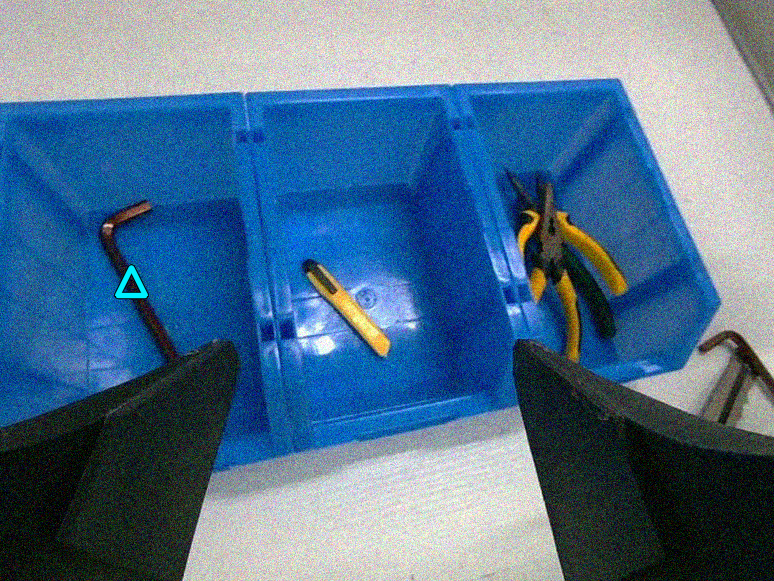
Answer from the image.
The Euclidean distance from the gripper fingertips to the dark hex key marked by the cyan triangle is 0.29 meters.
